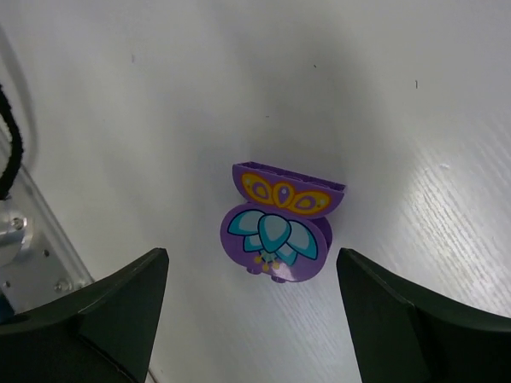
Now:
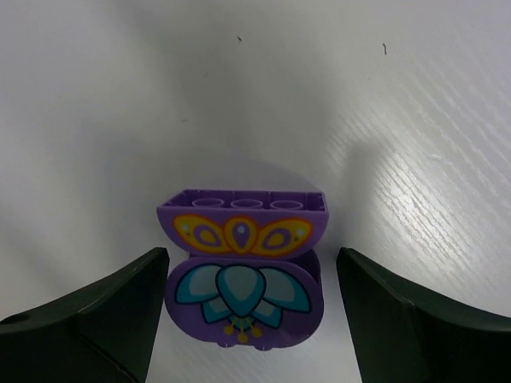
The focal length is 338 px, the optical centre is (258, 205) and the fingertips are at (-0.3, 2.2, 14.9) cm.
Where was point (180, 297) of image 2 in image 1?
[231, 228]
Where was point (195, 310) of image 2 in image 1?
[239, 240]
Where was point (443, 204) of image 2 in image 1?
[447, 202]
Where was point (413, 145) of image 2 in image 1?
[429, 155]
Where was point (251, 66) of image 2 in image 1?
[320, 85]
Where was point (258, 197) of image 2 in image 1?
[300, 177]
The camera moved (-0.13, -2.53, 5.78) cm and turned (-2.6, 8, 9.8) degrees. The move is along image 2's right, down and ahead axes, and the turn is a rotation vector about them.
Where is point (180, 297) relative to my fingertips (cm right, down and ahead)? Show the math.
In image 1: (231, 228)
Lens distortion: small
Corrected for the turn = (231, 228) rotated by (2.6, -8, -9.8) degrees = (186, 221)
Disparity in y = 221 - 297 = -76 px
Pixels from centre = 221 - 205 = 16 px
Depth = (focal length * move down - pixels from centre * move ahead) / disparity = (338 * (-2.53) - 16 * 5.78) / (-76) = (-855.14 - 92.48) / (-76) = -947.62 / (-76) = 12.5 cm
Right of the camera = (x - centre x) * depth / focal length = (180 - 258) * 12.5 / 338 = -2.9 cm
Down from the camera = (y - centre y) * depth / focal length = (297 - 205) * 12.5 / 338 = 3.4 cm
Offset = (right, down, depth) - fingertips = (-2.9, 3.4, 12.5) - (-0.3, 2.2, 14.9) = (-2.6, 1.2, -2.4) cm
If I closed now, would that point be between the fingertips? maybe
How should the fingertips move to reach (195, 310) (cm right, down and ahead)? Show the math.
In image 1: (239, 240)
Lens distortion: small
Corrected for the turn = (239, 240) rotated by (2.6, -8, -9.8) degrees = (196, 232)
Disparity in y = 232 - 310 = -78 px
Pixels from centre = 232 - 205 = 27 px
Depth = (focal length * move down - pixels from centre * move ahead) / disparity = (338 * (-2.53) - 27 * 5.78) / (-78) = (-855.14 - 156.06) / (-78) = -1011.2 / (-78) = 13.0 cm
Right of the camera = (x - centre x) * depth / focal length = (195 - 258) * 13.0 / 338 = -2.4 cm
Down from the camera = (y - centre y) * depth / focal length = (310 - 205) * 13.0 / 338 = 4.0 cm
Offset = (right, down, depth) - fingertips = (-2.4, 4.0, 13.0) - (-0.3, 2.2, 14.9) = (-2.1, 1.8, -1.9) cm
If I closed now, would that point be between the fingertips? maybe
